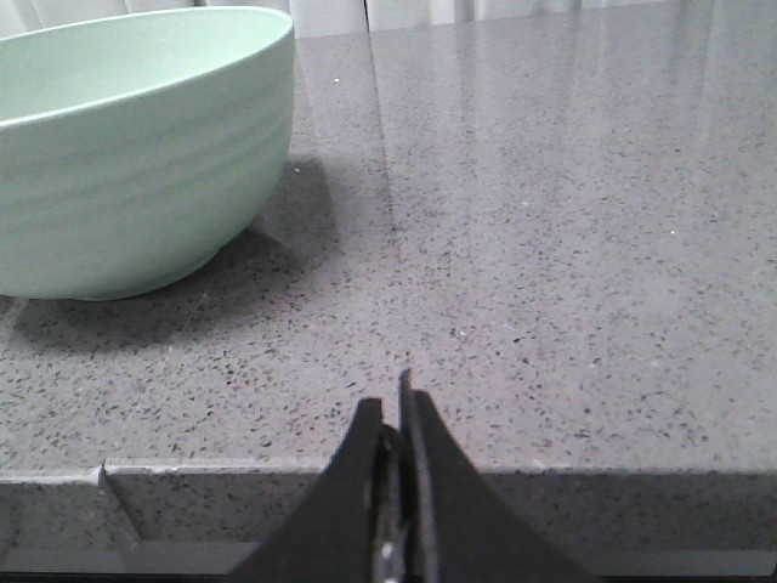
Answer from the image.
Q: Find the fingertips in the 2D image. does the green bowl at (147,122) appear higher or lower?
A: higher
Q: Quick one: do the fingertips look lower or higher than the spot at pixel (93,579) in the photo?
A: higher
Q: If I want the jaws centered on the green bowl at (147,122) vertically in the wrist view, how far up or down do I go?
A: 5.0 cm up
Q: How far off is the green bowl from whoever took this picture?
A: 19.4 cm
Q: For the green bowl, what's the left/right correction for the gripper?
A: 8.0 cm left
